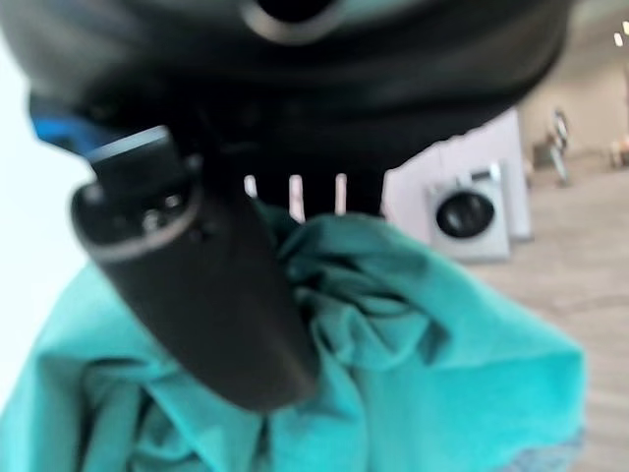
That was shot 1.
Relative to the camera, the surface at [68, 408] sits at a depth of 77 mm.
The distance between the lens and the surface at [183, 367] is 64 mm.
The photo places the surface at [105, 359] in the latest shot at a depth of 77 mm.
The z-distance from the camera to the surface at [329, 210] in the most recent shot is 120 mm.
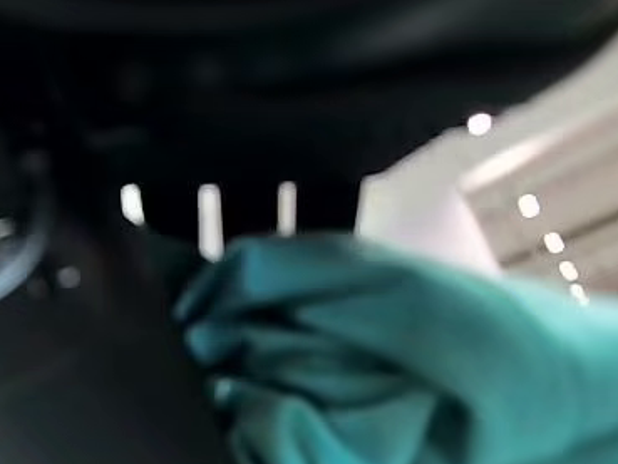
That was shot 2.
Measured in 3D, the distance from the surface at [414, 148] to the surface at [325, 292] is 26 mm.
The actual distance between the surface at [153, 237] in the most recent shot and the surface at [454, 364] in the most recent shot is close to 59 mm.
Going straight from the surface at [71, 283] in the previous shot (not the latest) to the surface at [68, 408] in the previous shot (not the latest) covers 36 mm.
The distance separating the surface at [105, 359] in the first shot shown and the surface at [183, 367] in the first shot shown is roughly 29 mm.
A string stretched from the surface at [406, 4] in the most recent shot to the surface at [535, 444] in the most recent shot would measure 73 mm.
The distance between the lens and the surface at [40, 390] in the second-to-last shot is 73 mm.
